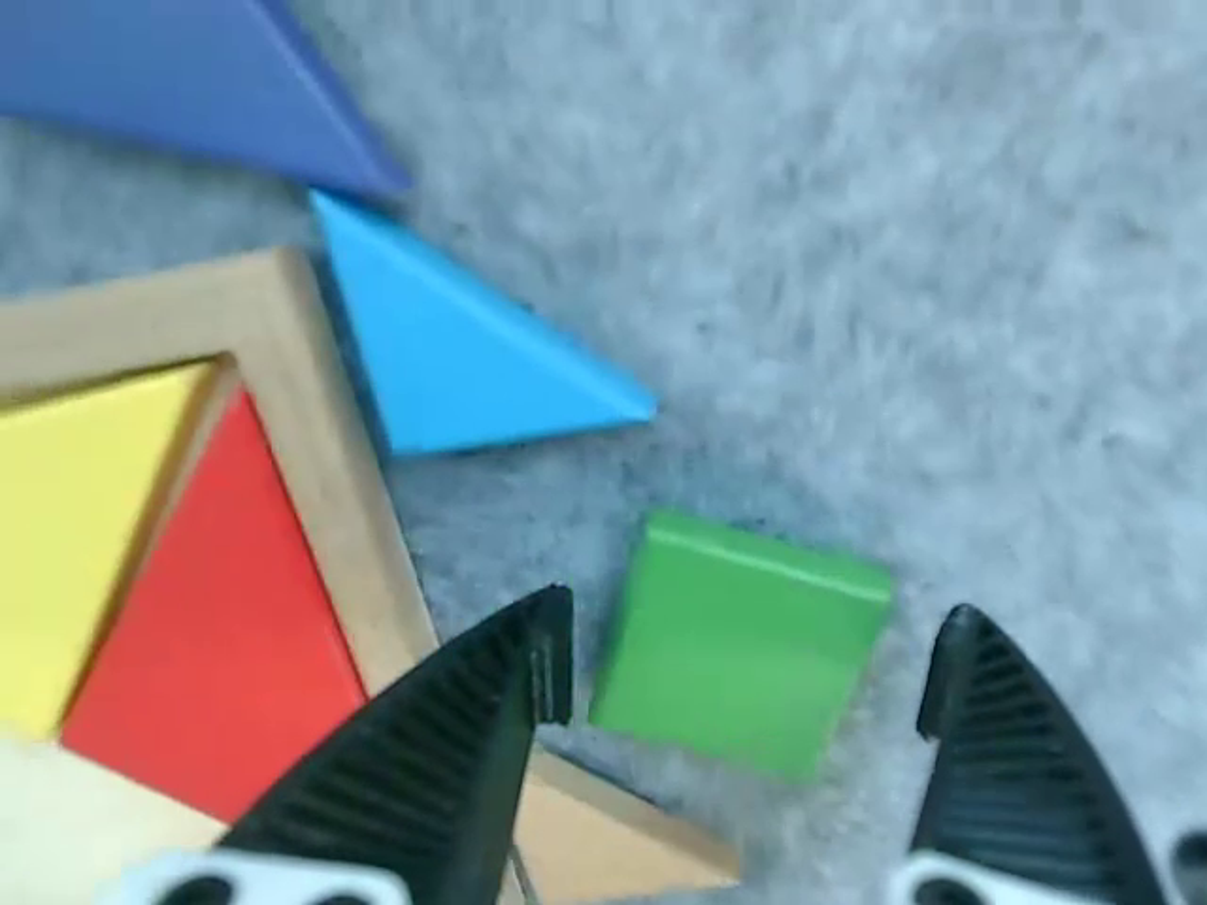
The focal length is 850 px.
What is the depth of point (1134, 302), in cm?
10.7
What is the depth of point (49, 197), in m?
0.107
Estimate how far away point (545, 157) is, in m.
0.103
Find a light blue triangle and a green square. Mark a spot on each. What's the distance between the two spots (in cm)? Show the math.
Light blue triangle: pixel (462, 357), depth ~ 10.3 cm
Green square: pixel (744, 640), depth ~ 11.5 cm
Difference across the image ~ 5.1 cm
Depth difference = 11.5 - 10.3 = 1.2 cm
Total distance = sqrt(difference across the image**2 + depth difference**2) = sqrt(5.1**2 + 1.2**2) = 5.2 cm
